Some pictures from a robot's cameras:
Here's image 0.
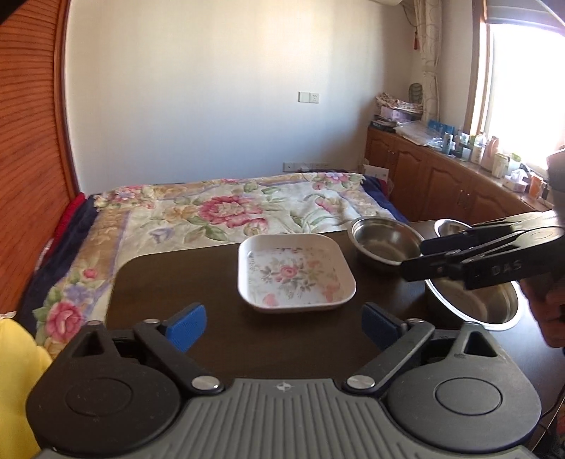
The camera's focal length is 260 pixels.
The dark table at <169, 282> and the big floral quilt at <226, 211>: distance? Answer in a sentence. The actual distance between the dark table at <169, 282> and the big floral quilt at <226, 211> is close to 72.5 centimetres.
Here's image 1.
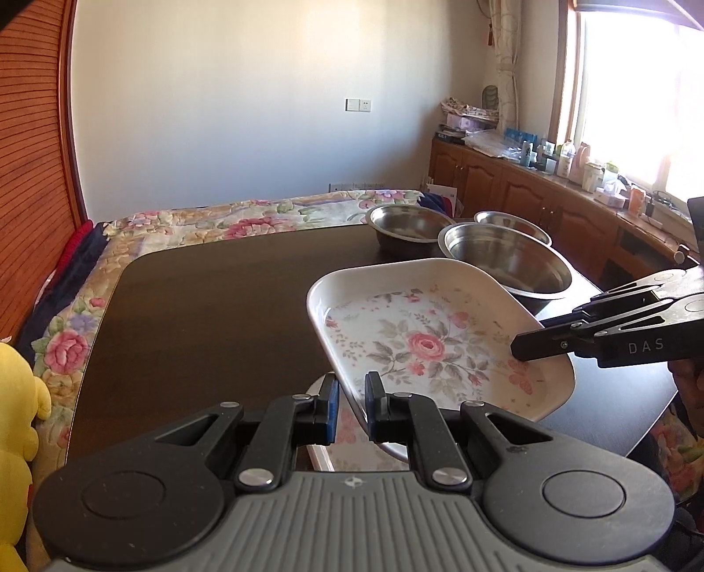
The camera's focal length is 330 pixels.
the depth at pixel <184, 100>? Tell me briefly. The range from the camera to pixel <184, 100> is 139.9 centimetres.
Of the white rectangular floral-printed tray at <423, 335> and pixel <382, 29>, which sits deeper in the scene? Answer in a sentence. Ranking the white rectangular floral-printed tray at <423, 335> and pixel <382, 29> by depth, the farther comes out as pixel <382, 29>.
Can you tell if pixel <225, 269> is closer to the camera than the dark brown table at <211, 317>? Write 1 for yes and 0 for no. 0
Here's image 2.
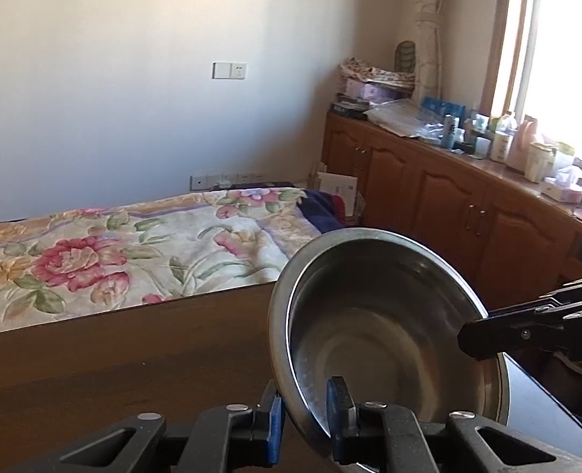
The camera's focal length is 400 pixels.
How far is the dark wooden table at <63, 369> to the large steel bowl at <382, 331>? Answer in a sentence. The 3D distance between the dark wooden table at <63, 369> and the large steel bowl at <382, 331> comes to 24.9 centimetres.
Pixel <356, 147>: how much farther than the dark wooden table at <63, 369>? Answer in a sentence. The distance from the camera to pixel <356, 147> minus the distance to the dark wooden table at <63, 369> comes out to 166.1 centimetres.
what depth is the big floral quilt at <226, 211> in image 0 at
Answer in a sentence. The depth of the big floral quilt at <226, 211> in image 0 is 101.6 centimetres.
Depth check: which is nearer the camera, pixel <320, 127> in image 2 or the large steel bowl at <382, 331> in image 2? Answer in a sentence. For pixel <320, 127> in image 2 versus the large steel bowl at <382, 331> in image 2, closer to the camera is the large steel bowl at <382, 331> in image 2.
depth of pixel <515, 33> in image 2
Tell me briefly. The depth of pixel <515, 33> in image 2 is 145.3 centimetres.
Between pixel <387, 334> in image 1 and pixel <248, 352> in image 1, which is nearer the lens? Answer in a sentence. Looking at pixel <248, 352> in image 1 and pixel <387, 334> in image 1, what sits nearer the lens is pixel <387, 334> in image 1.
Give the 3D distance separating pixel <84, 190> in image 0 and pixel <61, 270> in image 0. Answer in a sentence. The distance of pixel <84, 190> in image 0 from pixel <61, 270> in image 0 is about 146.5 centimetres.
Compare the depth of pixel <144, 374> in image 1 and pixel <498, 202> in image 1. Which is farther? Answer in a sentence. From the camera's viewpoint, the farther of pixel <144, 374> in image 1 and pixel <498, 202> in image 1 is pixel <498, 202> in image 1.
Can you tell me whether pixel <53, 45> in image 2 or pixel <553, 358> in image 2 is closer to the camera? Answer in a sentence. Of pixel <53, 45> in image 2 and pixel <553, 358> in image 2, the camera is closer to pixel <553, 358> in image 2.
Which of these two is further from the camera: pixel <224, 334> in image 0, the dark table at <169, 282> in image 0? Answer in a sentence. Comparing pixel <224, 334> in image 0 with the dark table at <169, 282> in image 0, the object at greater depth is the dark table at <169, 282> in image 0.
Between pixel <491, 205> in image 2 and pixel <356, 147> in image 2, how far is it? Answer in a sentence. A straight line from pixel <356, 147> in image 2 to pixel <491, 205> in image 2 would be 83.8 centimetres long.
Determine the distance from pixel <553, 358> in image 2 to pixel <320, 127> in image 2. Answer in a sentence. Measured in 3D, the distance from pixel <553, 358> in image 2 to pixel <320, 127> in image 2 is 161.1 centimetres.
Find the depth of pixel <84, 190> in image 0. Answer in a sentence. Along the camera's viewing axis, pixel <84, 190> in image 0 is 158.3 centimetres out.
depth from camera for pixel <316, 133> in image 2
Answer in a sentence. Relative to the camera, pixel <316, 133> in image 2 sits at a depth of 216.8 centimetres.
